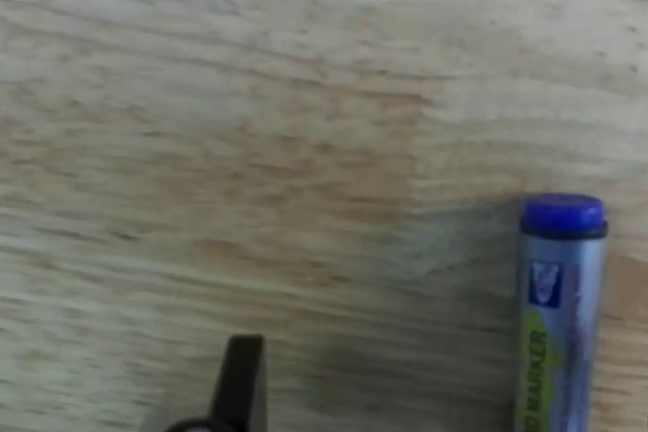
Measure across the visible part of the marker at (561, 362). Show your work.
True span ~ 1.6 cm
Edges: (518, 360), (592, 365)
Span in pixels = sqrt((592 - 518)**2 + (365 - 360)**2) = 74 px
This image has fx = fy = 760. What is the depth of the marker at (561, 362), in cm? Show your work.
Depth = focal length * true span / span in pixels = 760 * 1.6 / 74 = 16.4 cm
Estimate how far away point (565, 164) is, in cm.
17.4
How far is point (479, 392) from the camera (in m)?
0.19
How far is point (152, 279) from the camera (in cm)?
17.9
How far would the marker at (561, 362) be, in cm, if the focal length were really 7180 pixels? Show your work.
Depth = focal length * true span / span in pixels = 7180 * 1.6 / 74 = 155.2 cm
